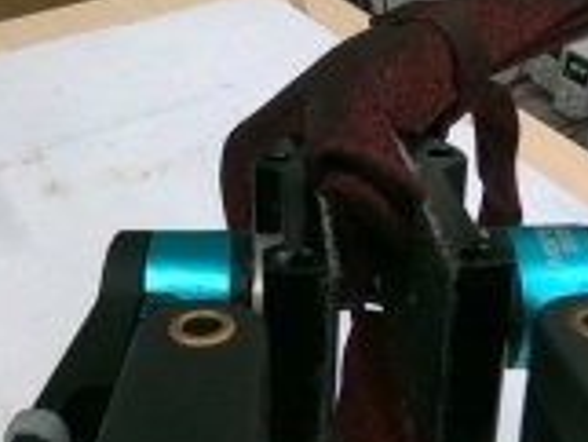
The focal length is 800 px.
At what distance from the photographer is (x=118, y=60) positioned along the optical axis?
0.60m

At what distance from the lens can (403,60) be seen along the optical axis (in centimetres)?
11.6

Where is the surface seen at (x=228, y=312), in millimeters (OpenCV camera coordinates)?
(-6, 8, 71)

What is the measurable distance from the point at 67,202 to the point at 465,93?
0.38 meters

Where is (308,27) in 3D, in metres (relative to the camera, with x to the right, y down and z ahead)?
(0.012, -0.161, 0.652)

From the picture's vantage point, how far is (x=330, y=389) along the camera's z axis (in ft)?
0.28

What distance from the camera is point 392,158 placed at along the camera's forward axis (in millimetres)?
98

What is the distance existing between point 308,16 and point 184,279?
657mm

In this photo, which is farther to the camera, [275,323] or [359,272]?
[359,272]

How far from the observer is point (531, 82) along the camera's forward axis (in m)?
1.93

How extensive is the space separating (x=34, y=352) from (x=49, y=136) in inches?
7.19

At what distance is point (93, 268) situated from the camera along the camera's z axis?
423 mm

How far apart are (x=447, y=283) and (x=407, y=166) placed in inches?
0.88

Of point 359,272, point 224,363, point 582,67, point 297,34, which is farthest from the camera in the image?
point 582,67

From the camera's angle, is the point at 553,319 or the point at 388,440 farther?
the point at 388,440

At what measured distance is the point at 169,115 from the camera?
54.0 cm

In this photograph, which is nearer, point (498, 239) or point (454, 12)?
point (498, 239)

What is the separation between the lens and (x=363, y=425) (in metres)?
0.12

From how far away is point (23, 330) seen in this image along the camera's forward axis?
0.39m

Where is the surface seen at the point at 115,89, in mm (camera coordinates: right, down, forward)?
(-129, -95, 562)

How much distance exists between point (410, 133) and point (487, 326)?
0.04 meters

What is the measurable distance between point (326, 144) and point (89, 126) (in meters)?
0.45

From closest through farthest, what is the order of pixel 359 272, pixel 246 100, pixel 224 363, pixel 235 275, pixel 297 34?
pixel 224 363
pixel 235 275
pixel 359 272
pixel 246 100
pixel 297 34
